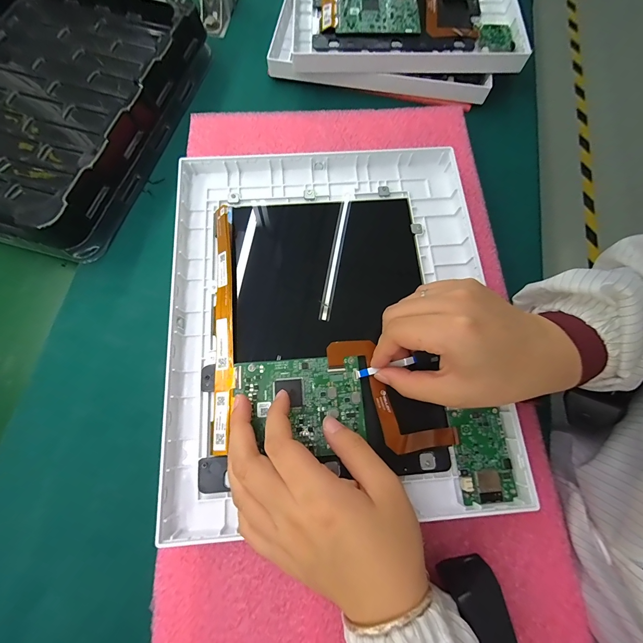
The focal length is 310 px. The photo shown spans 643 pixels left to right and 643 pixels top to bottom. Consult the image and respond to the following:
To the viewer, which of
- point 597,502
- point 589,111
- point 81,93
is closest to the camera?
point 597,502

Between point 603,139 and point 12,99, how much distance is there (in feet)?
6.164

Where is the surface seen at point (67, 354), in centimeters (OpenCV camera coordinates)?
(-22.0, 2.9, 27.0)

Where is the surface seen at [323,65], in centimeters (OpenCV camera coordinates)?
(0.3, -28.1, 34.3)

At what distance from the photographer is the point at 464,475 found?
22.3cm

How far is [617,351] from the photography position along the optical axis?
0.195 metres

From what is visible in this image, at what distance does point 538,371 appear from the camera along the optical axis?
18.5 cm

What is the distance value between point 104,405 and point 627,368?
0.375m

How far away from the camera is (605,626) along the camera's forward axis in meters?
0.200

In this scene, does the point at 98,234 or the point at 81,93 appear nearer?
the point at 98,234

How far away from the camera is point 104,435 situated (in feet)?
0.828

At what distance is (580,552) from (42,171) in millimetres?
552

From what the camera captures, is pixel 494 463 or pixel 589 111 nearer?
pixel 494 463

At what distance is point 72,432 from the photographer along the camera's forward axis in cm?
25.2

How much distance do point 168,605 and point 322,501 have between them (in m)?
0.144

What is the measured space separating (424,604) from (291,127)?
1.303 ft

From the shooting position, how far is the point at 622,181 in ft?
4.583

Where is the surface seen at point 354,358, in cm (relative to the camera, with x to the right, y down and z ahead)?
(2.5, 2.9, 24.3)

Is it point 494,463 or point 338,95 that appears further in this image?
point 338,95

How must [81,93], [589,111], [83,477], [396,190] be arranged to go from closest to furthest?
1. [83,477]
2. [396,190]
3. [81,93]
4. [589,111]

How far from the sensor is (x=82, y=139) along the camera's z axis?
0.312 m

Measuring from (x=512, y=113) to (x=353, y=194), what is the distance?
9.49 inches

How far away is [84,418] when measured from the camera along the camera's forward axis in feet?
0.837
